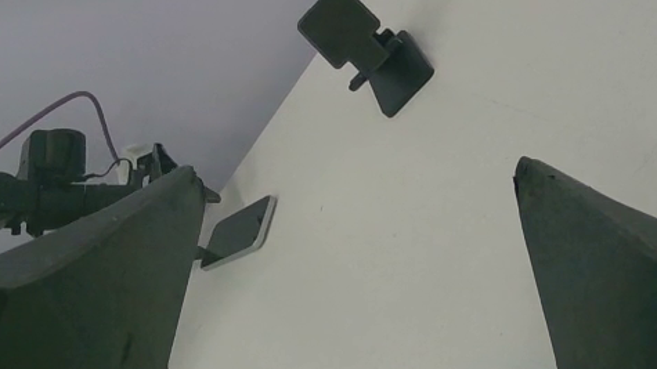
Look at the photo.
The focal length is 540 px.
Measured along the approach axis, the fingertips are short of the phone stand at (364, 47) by 31.5 cm.
